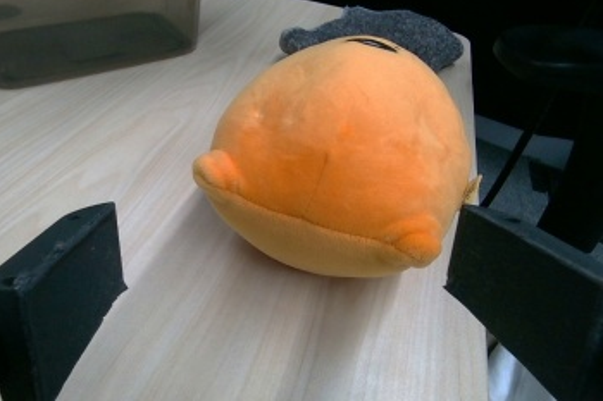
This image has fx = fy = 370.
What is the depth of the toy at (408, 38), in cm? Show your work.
Actual size ≈ 15.6 cm
Opposite edges: (314, 28), (461, 45)
Size in the image = √((461 − 314)² + (45 − 28)²) = 148 px
Depth = focal length × actual size / size in the image = 370 × 15.6 / 148 = 39.0 cm
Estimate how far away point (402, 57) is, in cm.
18.1
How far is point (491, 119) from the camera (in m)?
1.245
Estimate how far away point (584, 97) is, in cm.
36.3
